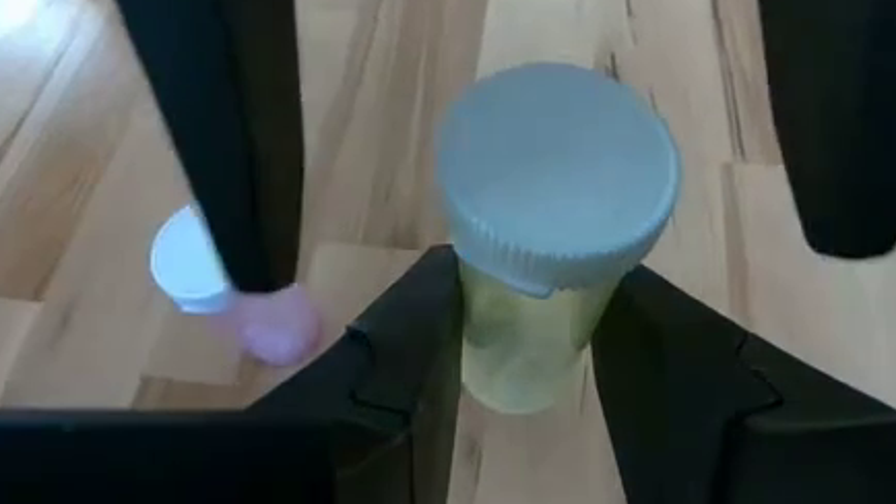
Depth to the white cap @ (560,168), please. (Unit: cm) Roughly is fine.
~7 centimetres

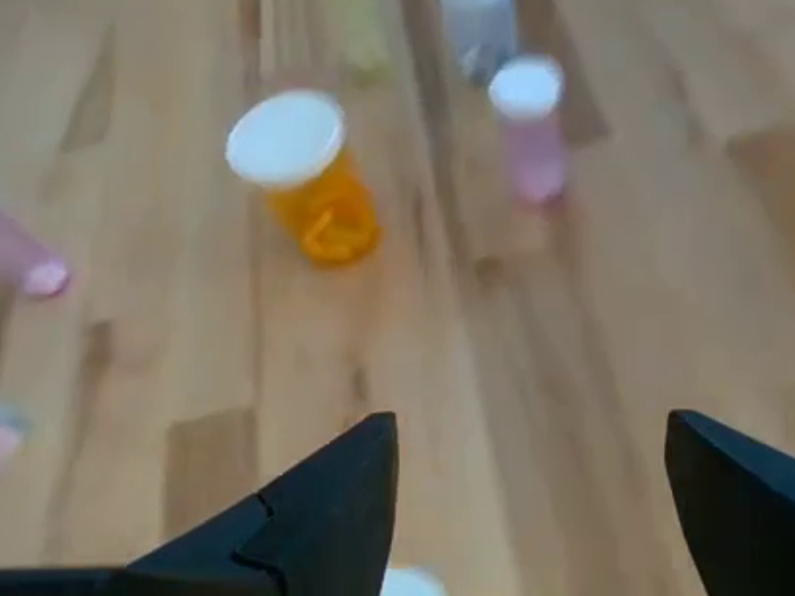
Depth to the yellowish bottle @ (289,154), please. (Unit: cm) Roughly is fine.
~24 centimetres

